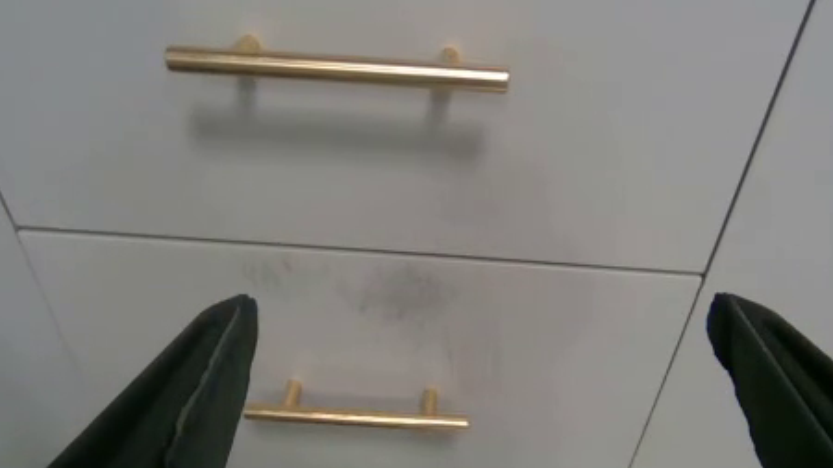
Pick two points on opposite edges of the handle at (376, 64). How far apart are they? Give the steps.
True size: about 14.3 cm
Endpoints: (165, 50), (507, 73)
Size in pixels = sqrt((507 - 165)^2 + (73 - 50)^2) = 343 px
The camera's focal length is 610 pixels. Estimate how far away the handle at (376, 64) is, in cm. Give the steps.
Depth = focal length * true size / size in pixels = 610 * 14.3 / 343 = 25.4 cm
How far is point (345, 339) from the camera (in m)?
0.397
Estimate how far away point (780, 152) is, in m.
0.311
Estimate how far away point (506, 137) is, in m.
0.305
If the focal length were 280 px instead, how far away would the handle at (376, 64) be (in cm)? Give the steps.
Depth = focal length * true size / size in pixels = 280 * 14.3 / 343 = 11.7 cm
